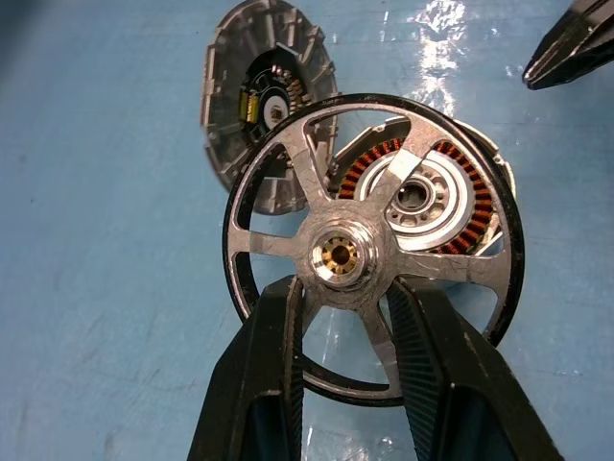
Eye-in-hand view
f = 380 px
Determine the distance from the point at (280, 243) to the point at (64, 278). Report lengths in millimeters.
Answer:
236 millimeters or so.
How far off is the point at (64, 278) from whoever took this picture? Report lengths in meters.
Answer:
Estimated at 0.267 meters.
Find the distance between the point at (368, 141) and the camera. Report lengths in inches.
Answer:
Around 7.9 inches.
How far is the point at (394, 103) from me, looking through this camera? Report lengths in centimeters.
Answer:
It's about 9.4 centimeters away.
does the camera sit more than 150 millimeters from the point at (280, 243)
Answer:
nope
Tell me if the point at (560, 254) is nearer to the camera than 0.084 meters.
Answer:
nope
